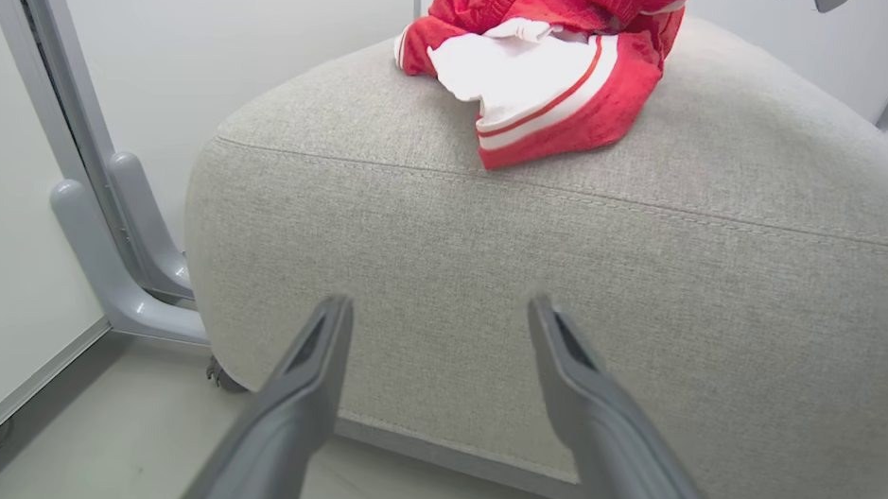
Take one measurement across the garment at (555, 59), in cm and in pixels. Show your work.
Real size ≈ 19.8 cm
Edges: (396, 59), (664, 59)
Size in the image = 664 - 396 = 268 px
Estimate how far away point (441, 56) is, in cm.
30.2
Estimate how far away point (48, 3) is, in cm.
42.0
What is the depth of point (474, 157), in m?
0.281
